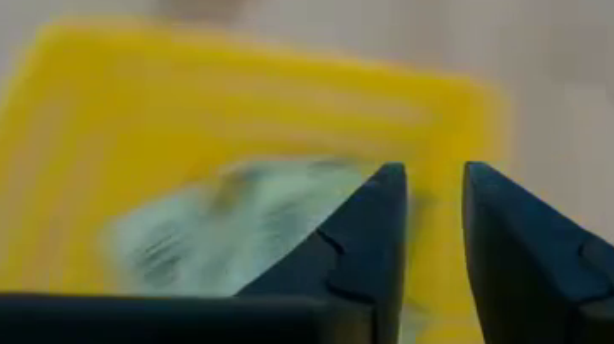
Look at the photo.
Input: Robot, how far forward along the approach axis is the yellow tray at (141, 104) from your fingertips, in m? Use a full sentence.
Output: Along the tool axis, the yellow tray at (141, 104) sits beyond the tool tip by 0.097 m.
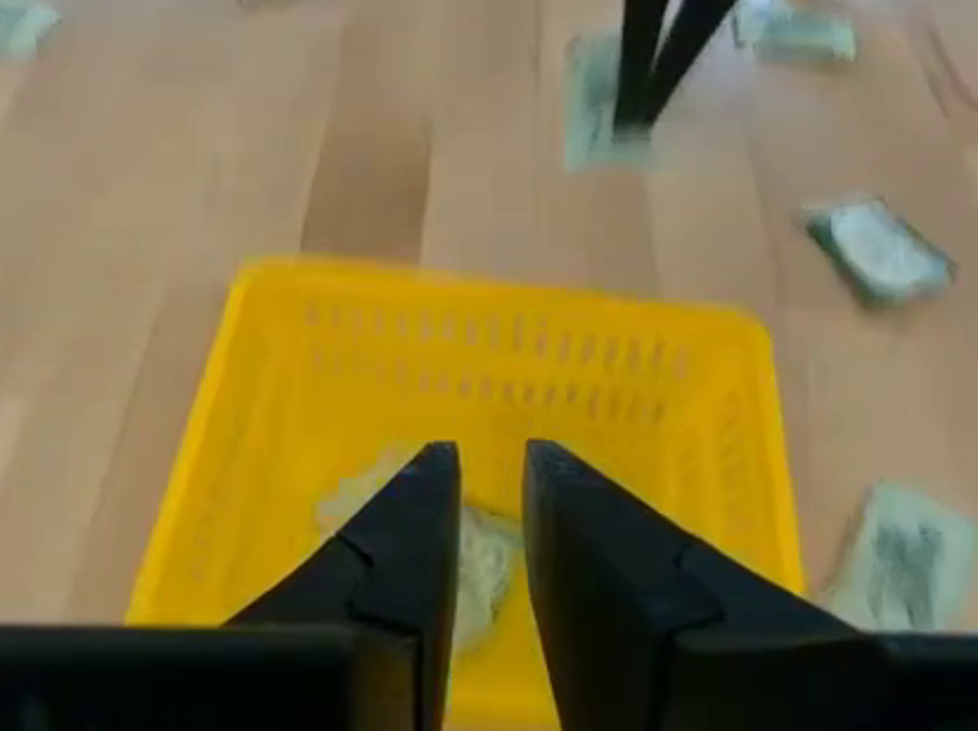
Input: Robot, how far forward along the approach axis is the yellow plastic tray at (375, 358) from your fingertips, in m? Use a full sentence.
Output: Along the tool axis, the yellow plastic tray at (375, 358) sits beyond the tool tip by 0.136 m.
